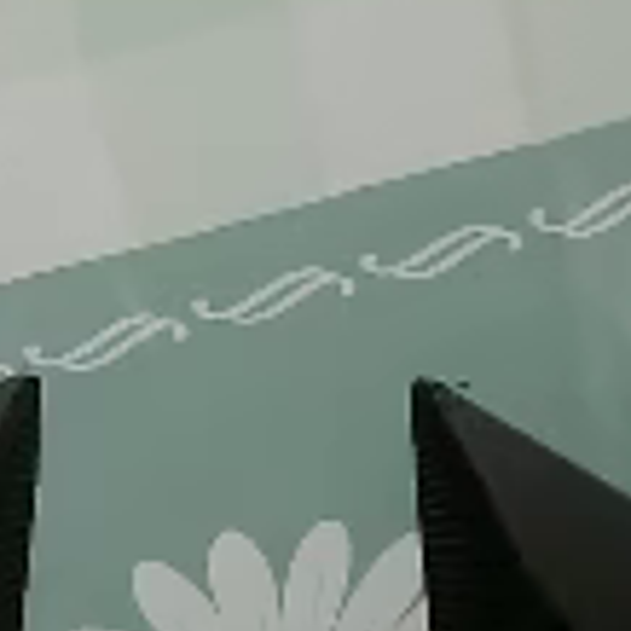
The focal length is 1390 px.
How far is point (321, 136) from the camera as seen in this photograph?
263 millimetres

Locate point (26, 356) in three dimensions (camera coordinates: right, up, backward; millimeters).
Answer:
(-58, -8, -276)

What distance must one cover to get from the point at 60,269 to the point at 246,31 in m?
0.059

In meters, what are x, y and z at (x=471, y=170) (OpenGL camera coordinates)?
(0.030, 0.028, -0.270)

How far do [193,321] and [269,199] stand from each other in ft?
0.098

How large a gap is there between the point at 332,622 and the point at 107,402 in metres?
0.078

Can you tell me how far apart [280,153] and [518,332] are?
6.4 cm

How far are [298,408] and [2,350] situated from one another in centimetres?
6.2

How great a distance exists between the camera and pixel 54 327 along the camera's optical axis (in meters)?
0.274

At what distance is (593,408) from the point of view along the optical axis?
0.300m

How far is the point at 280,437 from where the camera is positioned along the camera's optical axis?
293 millimetres

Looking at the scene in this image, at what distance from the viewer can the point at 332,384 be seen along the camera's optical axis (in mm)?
289

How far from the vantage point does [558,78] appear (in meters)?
0.264

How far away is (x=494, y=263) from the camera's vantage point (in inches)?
11.04

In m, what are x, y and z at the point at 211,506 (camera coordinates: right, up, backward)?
(-0.022, -0.041, -0.299)

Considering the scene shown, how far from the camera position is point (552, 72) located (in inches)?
10.35

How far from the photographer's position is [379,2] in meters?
0.252

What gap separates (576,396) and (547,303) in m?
0.024

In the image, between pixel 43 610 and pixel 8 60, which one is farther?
pixel 43 610
